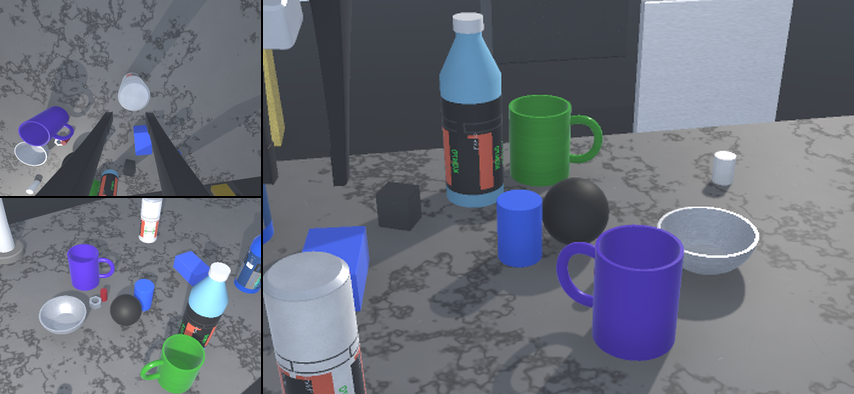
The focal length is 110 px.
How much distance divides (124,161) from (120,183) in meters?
0.110

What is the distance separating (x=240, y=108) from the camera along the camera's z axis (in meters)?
0.331

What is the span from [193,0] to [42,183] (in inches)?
29.64

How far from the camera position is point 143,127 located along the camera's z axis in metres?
0.332

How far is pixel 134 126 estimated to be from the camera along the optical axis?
0.340 m

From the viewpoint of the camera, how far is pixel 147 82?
0.301 meters

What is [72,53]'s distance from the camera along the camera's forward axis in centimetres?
27.4

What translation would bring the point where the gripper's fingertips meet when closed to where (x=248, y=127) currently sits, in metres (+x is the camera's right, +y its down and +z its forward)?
(0.387, 0.078, 0.239)

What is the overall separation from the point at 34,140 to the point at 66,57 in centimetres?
22.1

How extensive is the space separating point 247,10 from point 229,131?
1.111ft

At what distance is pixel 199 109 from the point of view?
0.330m

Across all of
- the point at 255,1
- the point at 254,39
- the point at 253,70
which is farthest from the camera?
the point at 253,70

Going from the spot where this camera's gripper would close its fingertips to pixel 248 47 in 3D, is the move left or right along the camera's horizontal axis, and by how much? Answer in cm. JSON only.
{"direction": "right", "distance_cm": 30.4}

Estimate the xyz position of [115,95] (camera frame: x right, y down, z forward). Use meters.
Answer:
(-0.044, -0.006, 0.311)

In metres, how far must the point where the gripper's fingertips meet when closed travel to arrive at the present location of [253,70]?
0.396

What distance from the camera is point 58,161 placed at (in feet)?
1.261

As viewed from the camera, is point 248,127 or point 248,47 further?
point 248,127

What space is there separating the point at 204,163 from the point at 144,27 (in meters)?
0.495

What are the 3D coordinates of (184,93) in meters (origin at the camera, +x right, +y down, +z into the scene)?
(0.157, -0.012, 0.313)

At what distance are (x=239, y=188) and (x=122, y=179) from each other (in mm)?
2049

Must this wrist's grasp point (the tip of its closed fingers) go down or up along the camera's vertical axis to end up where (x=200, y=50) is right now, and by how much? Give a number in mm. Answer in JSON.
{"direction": "up", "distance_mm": 142}

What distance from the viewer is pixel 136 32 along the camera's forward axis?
26.2cm

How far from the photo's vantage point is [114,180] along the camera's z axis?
372 millimetres

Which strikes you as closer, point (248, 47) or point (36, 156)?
point (248, 47)

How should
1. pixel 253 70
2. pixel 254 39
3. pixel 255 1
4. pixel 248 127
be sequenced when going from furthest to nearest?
1. pixel 248 127
2. pixel 253 70
3. pixel 254 39
4. pixel 255 1

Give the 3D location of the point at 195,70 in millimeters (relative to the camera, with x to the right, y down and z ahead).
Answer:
(177, -74, 293)

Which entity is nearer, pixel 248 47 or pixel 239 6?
pixel 239 6
